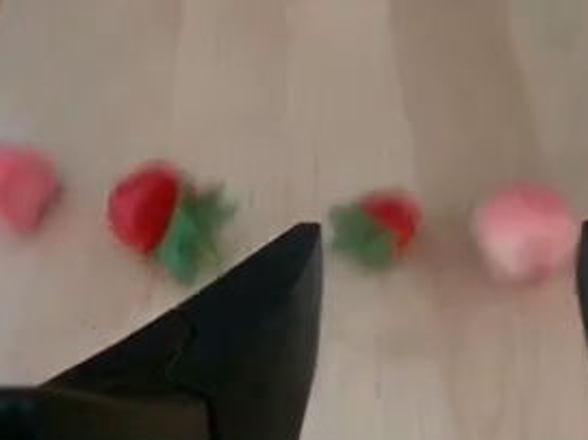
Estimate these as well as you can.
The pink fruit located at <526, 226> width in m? approx. 0.030 m
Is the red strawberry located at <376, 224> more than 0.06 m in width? no
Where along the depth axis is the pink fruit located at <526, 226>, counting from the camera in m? approx. 0.209 m
